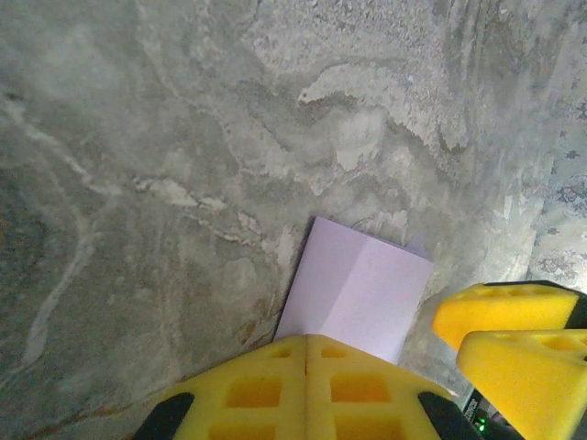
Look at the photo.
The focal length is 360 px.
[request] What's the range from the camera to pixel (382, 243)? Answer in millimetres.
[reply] 98mm
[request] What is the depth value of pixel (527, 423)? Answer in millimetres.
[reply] 115mm
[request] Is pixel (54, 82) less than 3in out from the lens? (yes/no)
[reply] Yes
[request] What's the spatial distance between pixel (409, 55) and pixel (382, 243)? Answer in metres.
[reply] 0.057m
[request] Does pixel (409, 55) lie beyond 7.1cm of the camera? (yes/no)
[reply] Yes
